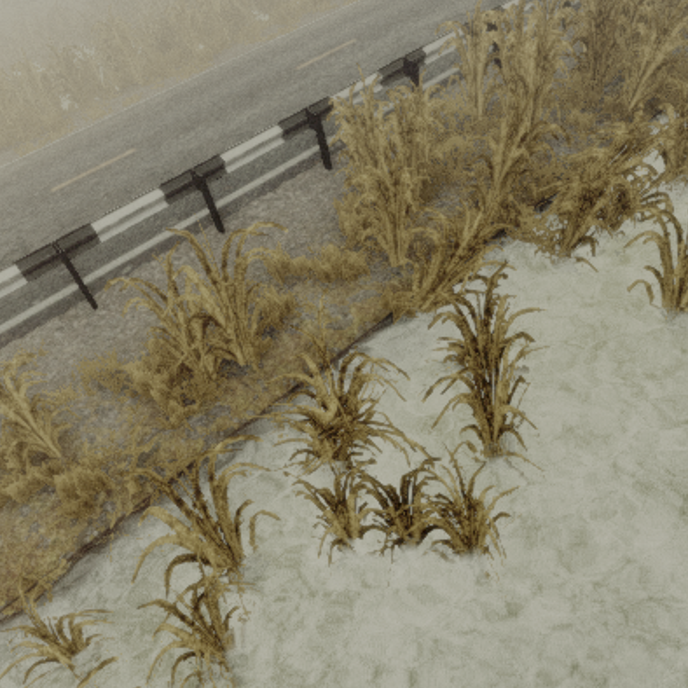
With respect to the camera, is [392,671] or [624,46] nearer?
[392,671]

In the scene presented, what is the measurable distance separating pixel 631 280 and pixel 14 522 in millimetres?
6732

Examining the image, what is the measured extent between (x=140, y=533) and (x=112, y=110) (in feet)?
41.5

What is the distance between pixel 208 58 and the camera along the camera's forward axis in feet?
51.5

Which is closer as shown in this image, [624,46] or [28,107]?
[624,46]

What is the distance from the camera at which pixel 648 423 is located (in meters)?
5.15

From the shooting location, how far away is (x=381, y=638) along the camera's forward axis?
4.28 metres

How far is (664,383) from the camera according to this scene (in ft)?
17.8

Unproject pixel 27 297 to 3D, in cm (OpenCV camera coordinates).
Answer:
(-429, -64, 724)

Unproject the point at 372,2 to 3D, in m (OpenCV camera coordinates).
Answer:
(0.77, -9.67, 15.39)

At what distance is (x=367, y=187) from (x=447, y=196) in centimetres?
104

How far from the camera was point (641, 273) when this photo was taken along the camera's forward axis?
6.57 m

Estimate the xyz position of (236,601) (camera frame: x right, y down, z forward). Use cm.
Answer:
(-91, 212, 468)

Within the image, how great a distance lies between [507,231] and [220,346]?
3.64 meters

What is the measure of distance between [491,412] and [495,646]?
1.62m

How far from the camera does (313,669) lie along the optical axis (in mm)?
4206

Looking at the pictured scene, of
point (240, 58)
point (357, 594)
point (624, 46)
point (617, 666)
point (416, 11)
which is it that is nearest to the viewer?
point (617, 666)

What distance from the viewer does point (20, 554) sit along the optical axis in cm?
458

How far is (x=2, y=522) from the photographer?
476 centimetres

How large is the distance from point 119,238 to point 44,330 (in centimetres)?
184

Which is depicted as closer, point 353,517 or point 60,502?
point 353,517

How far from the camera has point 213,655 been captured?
3917mm

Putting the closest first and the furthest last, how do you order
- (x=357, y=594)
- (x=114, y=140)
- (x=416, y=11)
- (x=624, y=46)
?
(x=357, y=594)
(x=624, y=46)
(x=114, y=140)
(x=416, y=11)
